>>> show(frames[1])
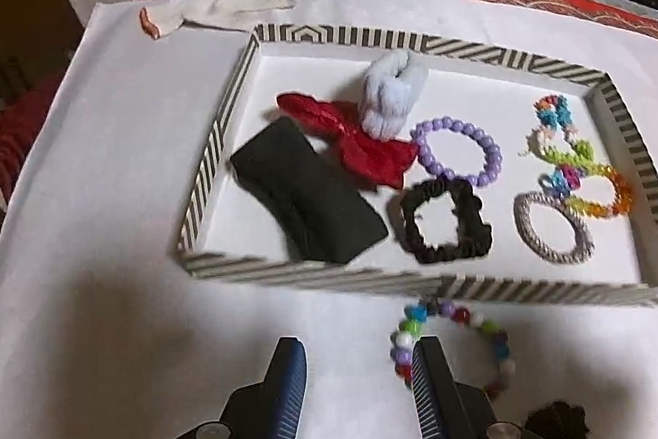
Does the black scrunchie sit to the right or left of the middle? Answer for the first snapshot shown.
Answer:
right
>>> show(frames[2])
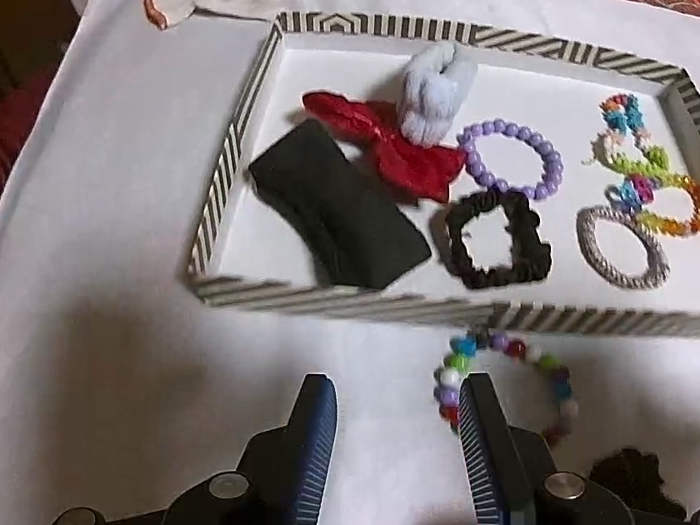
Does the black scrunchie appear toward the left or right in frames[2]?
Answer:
right
